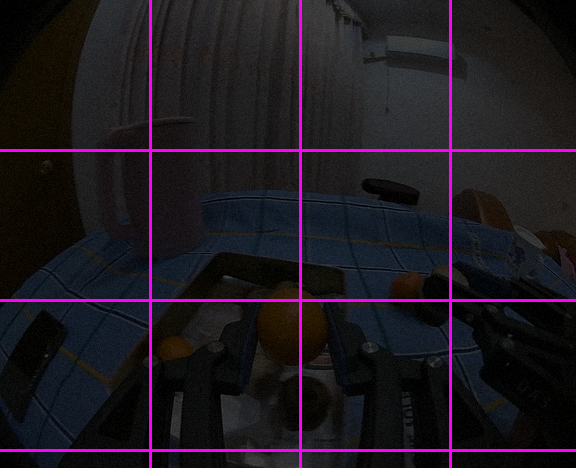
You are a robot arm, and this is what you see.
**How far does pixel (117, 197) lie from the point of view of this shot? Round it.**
around 64 centimeters

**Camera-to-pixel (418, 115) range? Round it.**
around 185 centimeters

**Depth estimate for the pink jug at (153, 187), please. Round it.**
around 26 centimeters

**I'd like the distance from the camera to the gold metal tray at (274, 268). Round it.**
around 25 centimeters

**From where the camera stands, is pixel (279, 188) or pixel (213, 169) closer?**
pixel (213, 169)

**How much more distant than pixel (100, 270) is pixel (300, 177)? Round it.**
around 136 centimeters

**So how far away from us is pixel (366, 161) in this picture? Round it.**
around 241 centimeters

